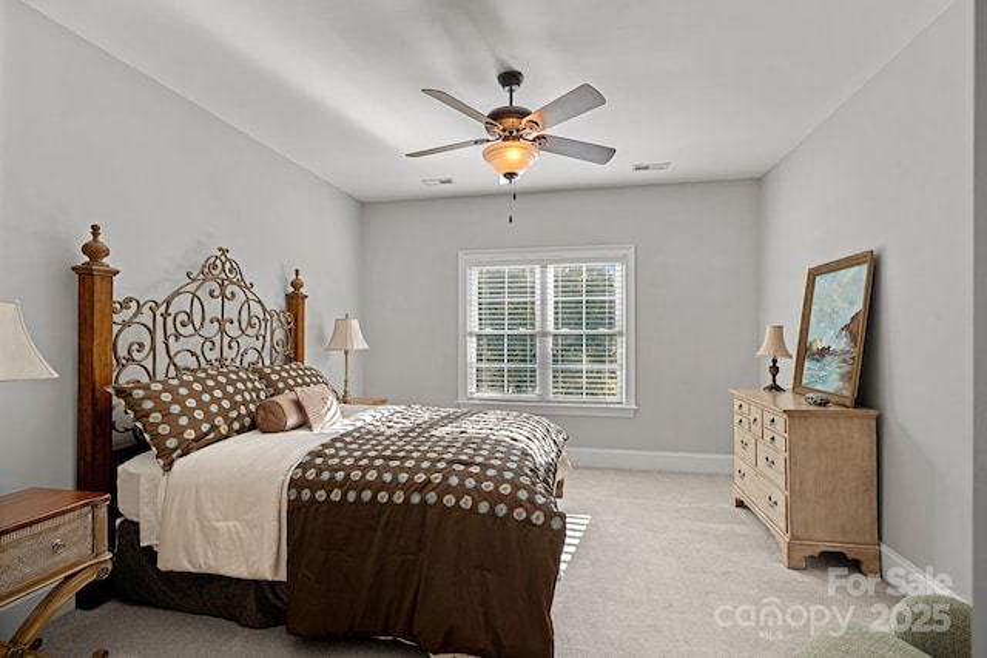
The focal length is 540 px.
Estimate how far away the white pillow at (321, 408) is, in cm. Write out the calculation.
Endpoints: (311, 385), (328, 429)
Physical size ≈ 28.4 cm
Apparent size = √((328 − 311)² + (429 − 385)²) = 47 px
Distance from the camera = focal length × physical size ÷ apparent size = 540 × 28.4 ÷ 47 = 326.3 cm
